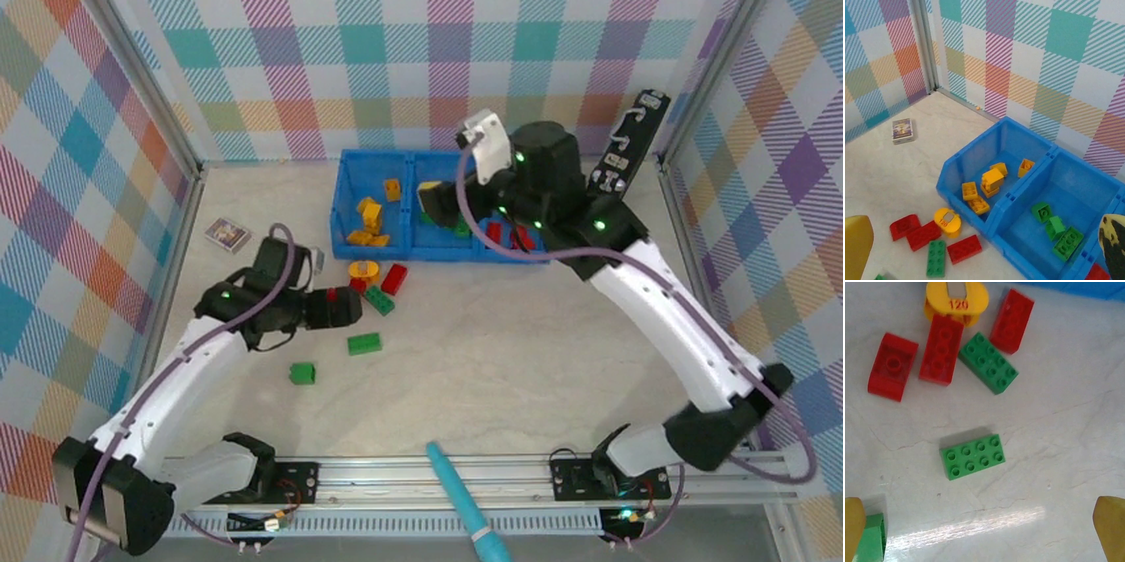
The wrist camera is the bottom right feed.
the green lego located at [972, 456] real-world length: 0.063 m
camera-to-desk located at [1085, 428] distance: 0.303 m
